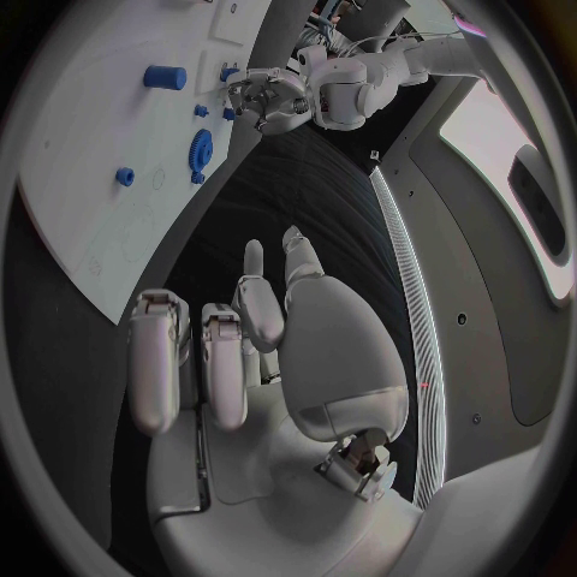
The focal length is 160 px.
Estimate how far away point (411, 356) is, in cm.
103.0
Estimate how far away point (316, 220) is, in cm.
105.8
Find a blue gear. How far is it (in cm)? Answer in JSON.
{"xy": [201, 149], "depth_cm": 20.7}
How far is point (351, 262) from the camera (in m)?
1.06
